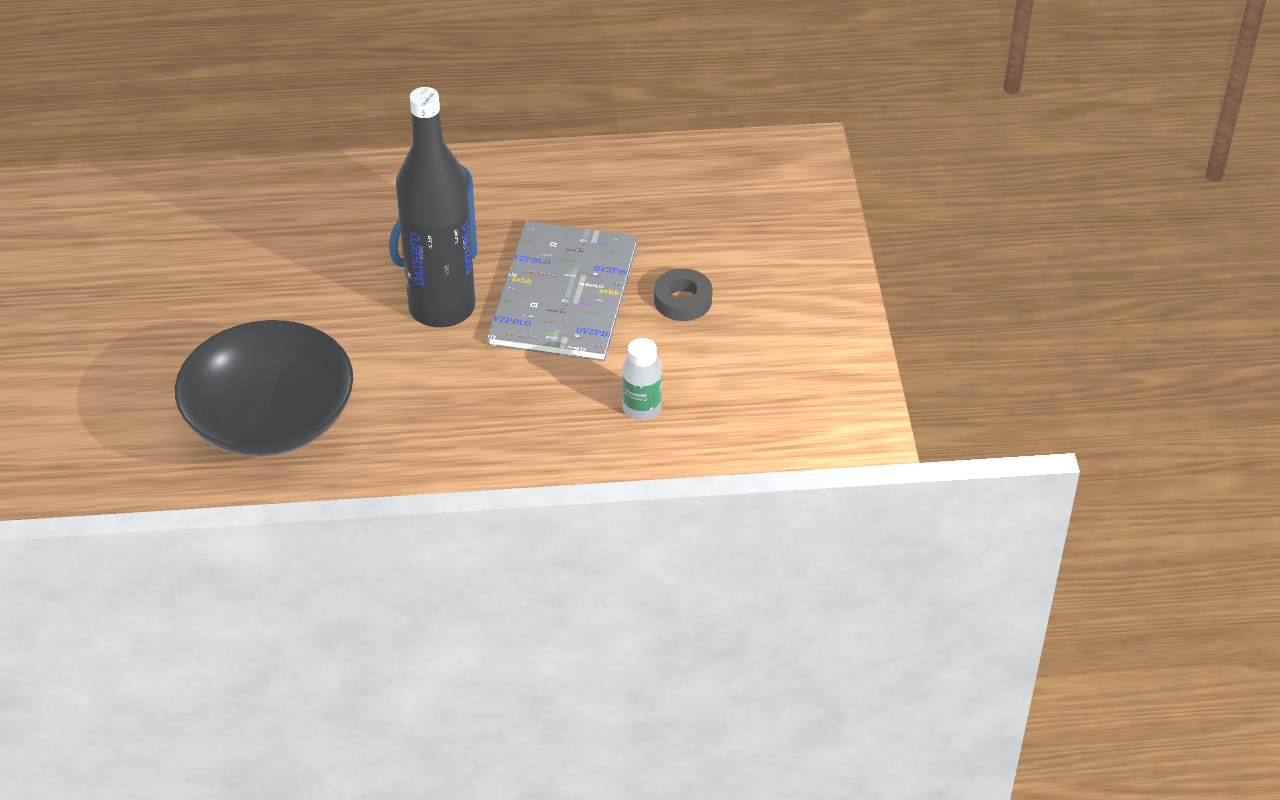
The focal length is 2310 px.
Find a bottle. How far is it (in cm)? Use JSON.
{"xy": [642, 380], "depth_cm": 244.1}
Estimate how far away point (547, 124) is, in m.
3.860
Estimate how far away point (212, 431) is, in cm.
245.5
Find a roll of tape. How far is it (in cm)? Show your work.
Location: (683, 305)
Edge pixels: (654, 294), (711, 294)
Apparent size = 711 − 654 = 57 px
Real size ≈ 6.4 cm
Depth = focal length × real size ÷ apparent size = 2310 × 6.4 ÷ 57 = 259.4 cm
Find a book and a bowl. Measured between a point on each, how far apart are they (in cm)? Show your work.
Book: pixel (563, 291), depth ≈ 260.5 cm
Bowl: pixel (264, 387), depth ≈ 251.3 cm
Difference across the image ≈ 34.1 cm
Depth difference = 260.5 − 251.3 = 9.2 cm
Total distance = √(difference across the image² + depth difference²) = √(34.1² + 9.2²) = 35.3 cm
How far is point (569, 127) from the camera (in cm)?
385.5
